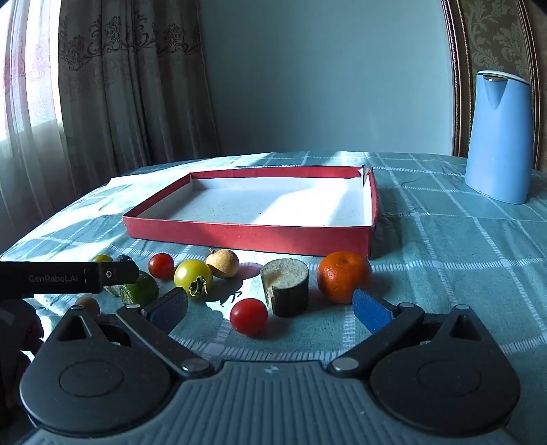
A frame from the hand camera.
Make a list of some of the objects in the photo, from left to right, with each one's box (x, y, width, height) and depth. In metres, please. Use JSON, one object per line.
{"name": "gray curtain", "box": [59, 0, 160, 194], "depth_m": 0.897}
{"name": "brown round fruit", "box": [74, 296, 26, 20], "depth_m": 0.180}
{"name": "dark green fruit", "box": [105, 271, 54, 35], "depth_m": 0.200}
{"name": "red cherry tomato", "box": [148, 253, 26, 28], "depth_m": 0.235}
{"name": "yellow-green tomato", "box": [174, 259, 39, 39], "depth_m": 0.202}
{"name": "brown round fruit", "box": [205, 248, 35, 30], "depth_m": 0.222}
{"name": "red cherry tomato", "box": [230, 298, 38, 38], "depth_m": 0.167}

